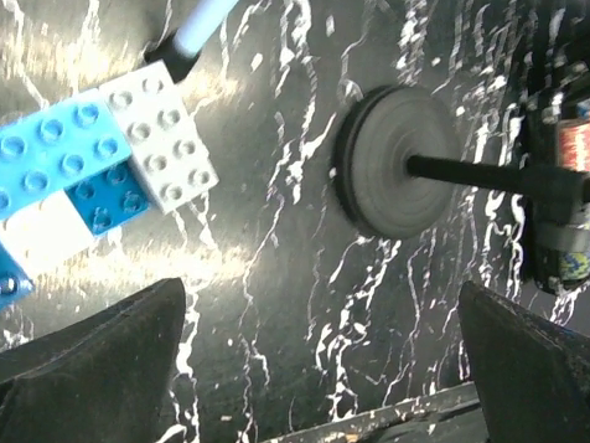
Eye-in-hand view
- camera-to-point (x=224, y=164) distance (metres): 0.294
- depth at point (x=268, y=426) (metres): 0.346
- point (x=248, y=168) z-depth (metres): 0.303
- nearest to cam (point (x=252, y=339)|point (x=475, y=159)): point (x=252, y=339)
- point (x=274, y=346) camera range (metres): 0.337
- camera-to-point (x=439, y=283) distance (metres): 0.419
